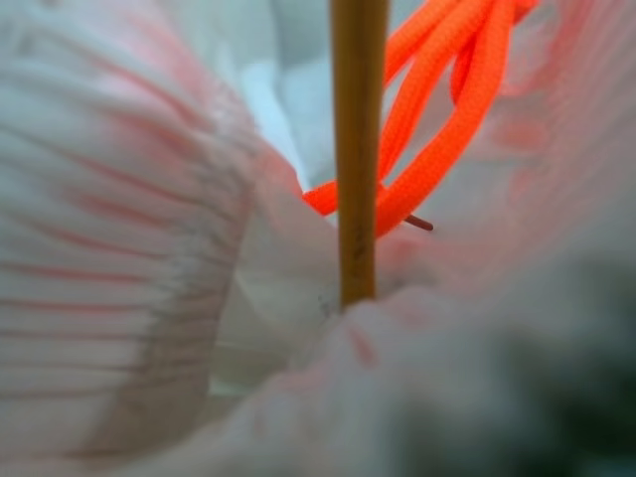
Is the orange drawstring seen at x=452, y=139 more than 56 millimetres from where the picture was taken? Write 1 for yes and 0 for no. 1
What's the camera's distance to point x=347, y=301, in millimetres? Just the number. 111
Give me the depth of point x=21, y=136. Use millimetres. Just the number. 97
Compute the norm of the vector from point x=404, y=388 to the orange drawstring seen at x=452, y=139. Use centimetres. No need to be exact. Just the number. 7
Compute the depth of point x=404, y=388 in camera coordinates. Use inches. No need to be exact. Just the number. 4
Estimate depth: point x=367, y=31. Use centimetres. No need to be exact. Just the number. 8
